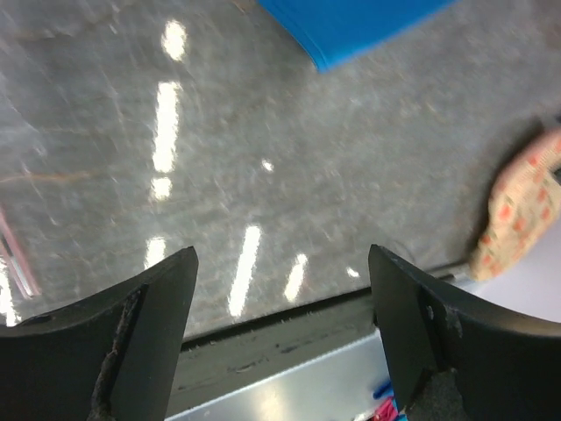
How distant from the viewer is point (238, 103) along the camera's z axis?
0.227 metres

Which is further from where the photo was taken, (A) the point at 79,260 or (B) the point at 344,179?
(B) the point at 344,179

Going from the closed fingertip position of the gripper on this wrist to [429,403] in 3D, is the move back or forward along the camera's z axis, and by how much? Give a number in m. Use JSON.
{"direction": "back", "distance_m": 0.062}

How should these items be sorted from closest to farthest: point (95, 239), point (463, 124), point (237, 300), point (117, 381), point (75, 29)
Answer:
1. point (117, 381)
2. point (75, 29)
3. point (95, 239)
4. point (237, 300)
5. point (463, 124)

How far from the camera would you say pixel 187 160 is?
0.231 metres

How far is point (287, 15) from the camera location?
0.627 ft

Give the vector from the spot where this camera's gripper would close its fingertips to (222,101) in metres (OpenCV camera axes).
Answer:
(-0.039, -0.090, 0.071)

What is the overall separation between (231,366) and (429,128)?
0.349m

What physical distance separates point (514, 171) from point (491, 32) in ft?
0.714

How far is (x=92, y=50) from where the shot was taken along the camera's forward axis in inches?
6.69

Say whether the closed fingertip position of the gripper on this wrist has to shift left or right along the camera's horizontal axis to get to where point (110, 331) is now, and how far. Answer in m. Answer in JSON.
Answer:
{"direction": "left", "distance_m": 0.037}

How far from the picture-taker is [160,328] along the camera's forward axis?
107 mm

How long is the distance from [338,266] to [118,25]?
12.77 inches

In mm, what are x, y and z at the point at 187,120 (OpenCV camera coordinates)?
(-62, -58, 215)

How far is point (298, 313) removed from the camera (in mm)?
433

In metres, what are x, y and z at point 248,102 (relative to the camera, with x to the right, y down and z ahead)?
(-0.025, -0.074, 0.230)

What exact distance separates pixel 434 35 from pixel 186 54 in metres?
0.209

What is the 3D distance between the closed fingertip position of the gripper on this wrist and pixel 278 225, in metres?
0.166

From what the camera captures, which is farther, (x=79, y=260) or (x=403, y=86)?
(x=403, y=86)

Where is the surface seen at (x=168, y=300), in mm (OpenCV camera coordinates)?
(-39, 29, 113)

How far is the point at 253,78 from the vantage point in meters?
0.223

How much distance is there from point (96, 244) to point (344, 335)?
40.8cm

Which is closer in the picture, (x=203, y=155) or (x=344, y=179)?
(x=203, y=155)

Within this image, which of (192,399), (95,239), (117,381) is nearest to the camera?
(117,381)

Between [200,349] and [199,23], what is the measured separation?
30.8 cm

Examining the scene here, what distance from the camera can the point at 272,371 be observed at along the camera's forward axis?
0.472 meters

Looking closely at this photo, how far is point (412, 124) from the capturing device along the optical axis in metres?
0.333
